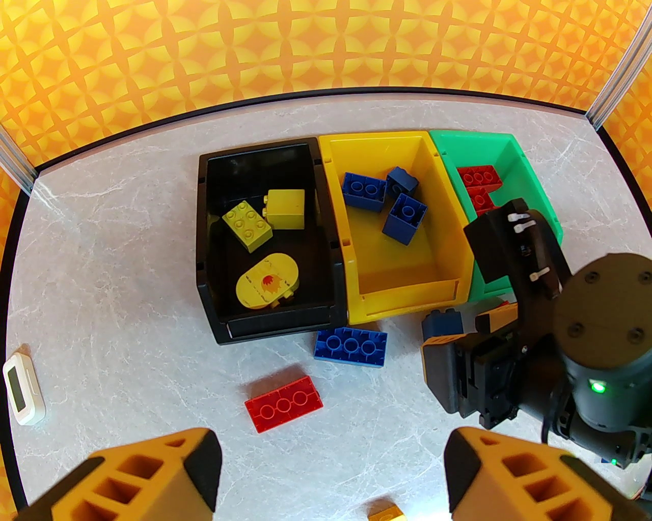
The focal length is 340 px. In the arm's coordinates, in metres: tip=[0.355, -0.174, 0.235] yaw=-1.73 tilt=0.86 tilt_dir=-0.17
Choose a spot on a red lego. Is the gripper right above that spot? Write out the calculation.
Red lego: at (297, 399)
Where the gripper would land: (304, 413)
Gap right in the picture ≈ -0.006 m
Gap up in the picture ≈ 0.013 m
Picture right, in the arm's axes = (cos(yaw), sin(yaw)) = (cos(-1.73), sin(-1.73)) = (-0.159, -0.987)
Picture up, in the arm's axes = (-sin(yaw), cos(yaw)) = (0.987, -0.159)
Move = gap right × picture right + gap up × picture up = -0.006 × (-0.159, -0.987) + 0.013 × (0.987, -0.159) = (0.014, 0.004) m
Target = tip + move = (0.355, -0.174) + (0.014, 0.004) = (0.369, -0.170) m
Distance to move = √(0.014² + 0.004²) = 0.015 m
Lined up (within 0.02 m)? 0.015 < 0.02, so yes
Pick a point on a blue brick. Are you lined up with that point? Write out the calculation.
Blue brick: at (343, 344)
Where the gripper would land: (304, 413)
Gap right in the picture ≈ 0.036 m
Gap up in the picture ≈ 0.062 m
Picture right, in the arm's axes = (cos(yaw), sin(yaw)) = (cos(-1.73), sin(-1.73)) = (-0.159, -0.987)
Picture up, in the arm's axes = (-sin(yaw), cos(yaw)) = (0.987, -0.159)
Move = gap right × picture right + gap up × picture up = 0.036 × (-0.159, -0.987) + 0.062 × (0.987, -0.159) = (0.055, -0.045) m
Target = tip + move = (0.355, -0.174) + (0.055, -0.045) = (0.410, -0.219) m
Distance to move = √(0.055² + (-0.045)²) = 0.071 m
Lined up (within 0.02 m)? 0.071 ≥ 0.02, so no
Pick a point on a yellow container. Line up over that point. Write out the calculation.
Yellow container: at (392, 277)
Where the gripper would land: (304, 413)
Gap right in the picture ≈ 0.092 m
Gap up in the picture ≈ 0.134 m
Picture right, in the arm's axes = (cos(yaw), sin(yaw)) = (cos(-1.73), sin(-1.73)) = (-0.159, -0.987)
Picture up, in the arm's axes = (-sin(yaw), cos(yaw)) = (0.987, -0.159)
Move = gap right × picture right + gap up × picture up = 0.092 × (-0.159, -0.987) + 0.134 × (0.987, -0.159) = (0.118, -0.112) m
Target = tip + move = (0.355, -0.174) + (0.118, -0.112) = (0.473, -0.286) m
Distance to move = √(0.118² + (-0.112)²) = 0.163 m
Lined up already (within 0.02 m)? 0.163 ≥ 0.02, so no
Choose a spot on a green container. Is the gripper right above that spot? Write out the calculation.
Green container: at (460, 149)
Where the gripper would land: (304, 413)
Gap right in the picture ≈ 0.178 m
Gap up in the picture ≈ 0.272 m
Picture right, in the arm's axes = (cos(yaw), sin(yaw)) = (cos(-1.73), sin(-1.73)) = (-0.159, -0.987)
Picture up, in the arm's axes = (-sin(yaw), cos(yaw)) = (0.987, -0.159)
Move = gap right × picture right + gap up × picture up = 0.178 × (-0.159, -0.987) + 0.272 × (0.987, -0.159) = (0.240, -0.219) m
Target = tip + move = (0.355, -0.174) + (0.240, -0.219) = (0.595, -0.393) m
Distance to move = √(0.240² + (-0.219)²) = 0.325 m
Lined up (within 0.02 m)? 0.325 ≥ 0.02, so no
